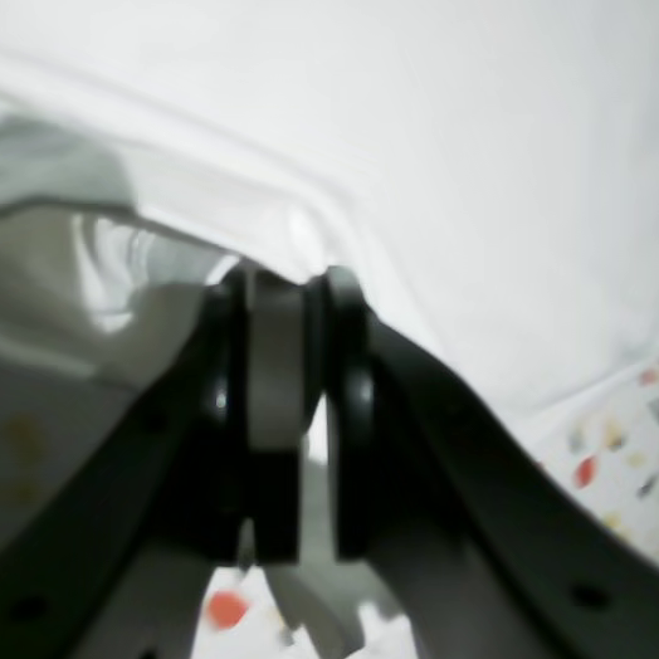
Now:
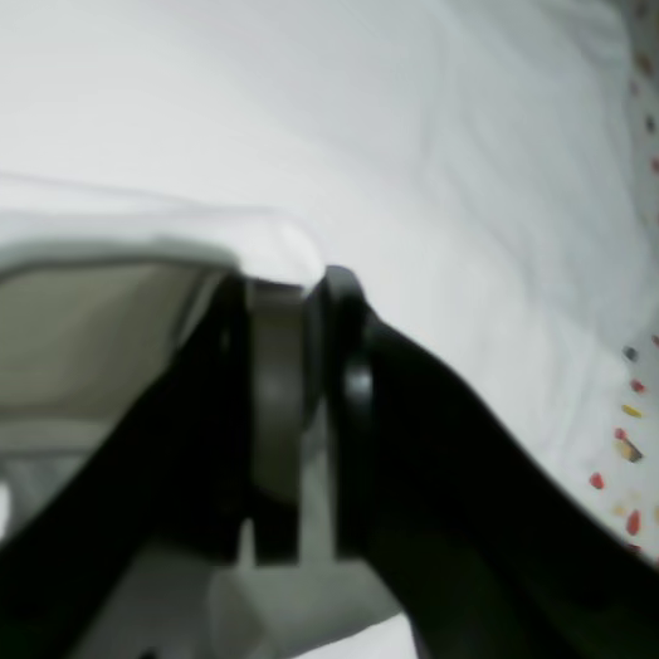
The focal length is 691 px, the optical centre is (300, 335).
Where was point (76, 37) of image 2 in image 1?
out of view
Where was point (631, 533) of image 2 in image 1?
out of view
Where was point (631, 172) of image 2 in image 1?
out of view
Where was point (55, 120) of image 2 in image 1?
out of view
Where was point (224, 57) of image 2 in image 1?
out of view
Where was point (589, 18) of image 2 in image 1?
out of view
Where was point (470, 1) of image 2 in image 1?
out of view
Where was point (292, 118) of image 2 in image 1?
out of view
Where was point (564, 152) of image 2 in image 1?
out of view
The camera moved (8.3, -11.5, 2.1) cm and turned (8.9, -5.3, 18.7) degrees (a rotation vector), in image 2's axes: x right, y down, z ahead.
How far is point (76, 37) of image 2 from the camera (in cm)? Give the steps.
Match in image 1: out of view, so can't triangulate
Estimated depth ≈ 24.9 cm
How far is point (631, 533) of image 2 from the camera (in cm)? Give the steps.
Match in image 1: out of view, so can't triangulate
Estimated depth ≈ 30.7 cm
